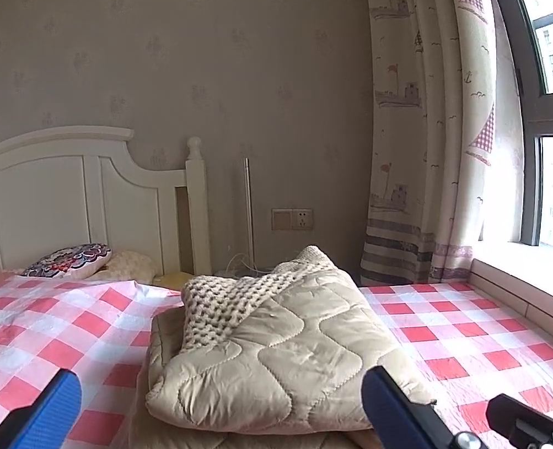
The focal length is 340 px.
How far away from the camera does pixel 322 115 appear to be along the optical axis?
1397 mm

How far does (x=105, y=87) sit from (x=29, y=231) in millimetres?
776

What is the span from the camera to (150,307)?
652 millimetres

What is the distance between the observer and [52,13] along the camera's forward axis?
1232mm

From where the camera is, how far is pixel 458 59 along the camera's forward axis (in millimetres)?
718

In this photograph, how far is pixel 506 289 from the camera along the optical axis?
63.8cm

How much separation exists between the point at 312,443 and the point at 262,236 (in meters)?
1.206

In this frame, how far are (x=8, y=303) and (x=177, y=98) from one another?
1.090 metres

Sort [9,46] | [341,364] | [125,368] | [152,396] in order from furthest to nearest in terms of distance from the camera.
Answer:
[9,46], [125,368], [341,364], [152,396]

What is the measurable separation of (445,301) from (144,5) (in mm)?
1643

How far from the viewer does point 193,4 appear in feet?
4.254

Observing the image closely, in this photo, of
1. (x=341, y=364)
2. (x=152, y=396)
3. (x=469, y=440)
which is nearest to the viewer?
(x=469, y=440)

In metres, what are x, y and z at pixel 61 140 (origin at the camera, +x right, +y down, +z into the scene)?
(-0.944, -0.423, 1.297)

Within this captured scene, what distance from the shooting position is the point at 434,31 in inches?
33.07

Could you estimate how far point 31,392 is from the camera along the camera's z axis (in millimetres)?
317

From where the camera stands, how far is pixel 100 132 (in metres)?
1.315

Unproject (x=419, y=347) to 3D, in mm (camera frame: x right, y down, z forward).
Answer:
(240, 188, 499)

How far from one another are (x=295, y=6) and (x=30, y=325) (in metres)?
1.542

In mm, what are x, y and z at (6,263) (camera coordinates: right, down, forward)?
(-1366, 149, 1338)

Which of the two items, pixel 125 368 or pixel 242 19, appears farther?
pixel 242 19

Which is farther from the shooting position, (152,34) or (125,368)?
(152,34)

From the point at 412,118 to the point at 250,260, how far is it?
87.8 centimetres
